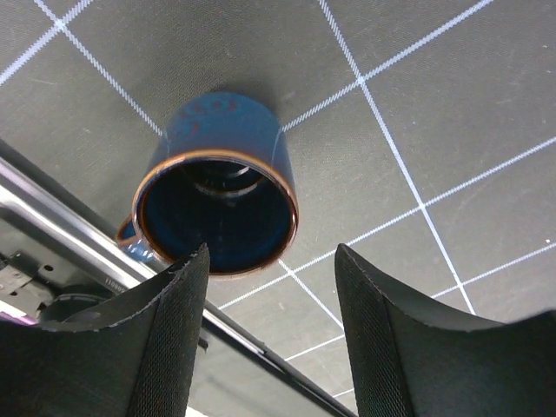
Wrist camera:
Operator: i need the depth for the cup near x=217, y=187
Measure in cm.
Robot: 19 centimeters
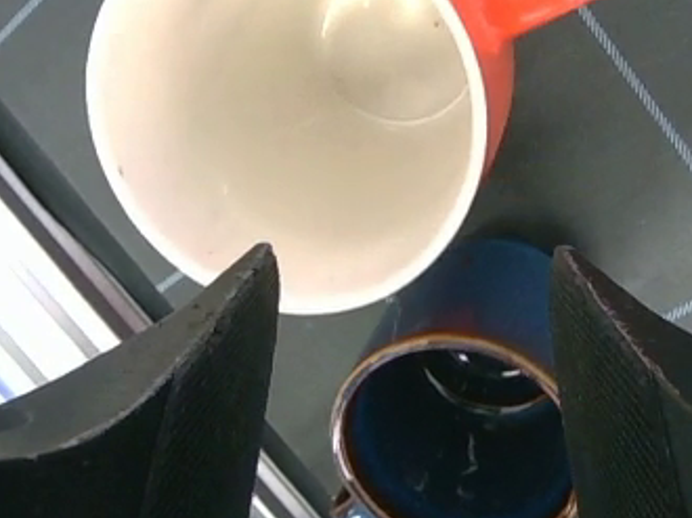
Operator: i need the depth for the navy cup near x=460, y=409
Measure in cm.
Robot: 26 centimeters
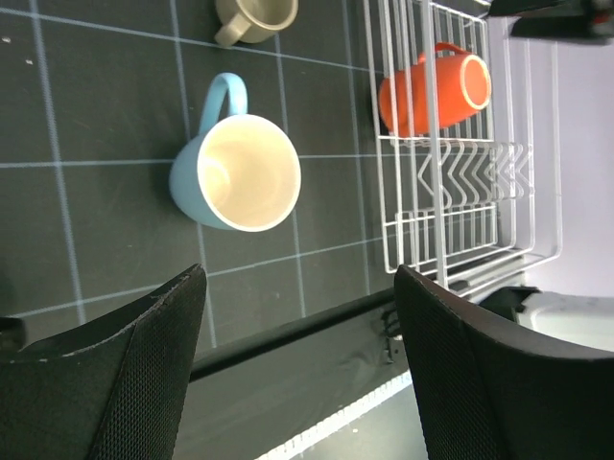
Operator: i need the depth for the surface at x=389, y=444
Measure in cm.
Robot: 51 centimeters
